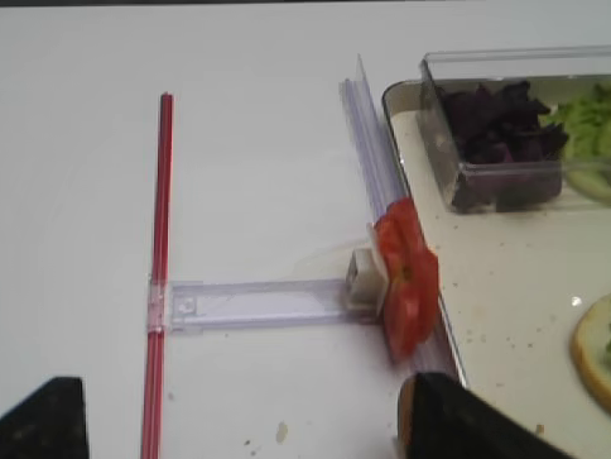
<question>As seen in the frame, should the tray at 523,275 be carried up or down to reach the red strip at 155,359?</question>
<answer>Down</answer>
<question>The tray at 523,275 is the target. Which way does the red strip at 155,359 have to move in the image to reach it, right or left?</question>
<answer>Right</answer>
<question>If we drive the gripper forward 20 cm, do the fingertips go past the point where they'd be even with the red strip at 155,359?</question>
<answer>No</answer>
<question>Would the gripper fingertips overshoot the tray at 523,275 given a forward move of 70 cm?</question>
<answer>Yes</answer>
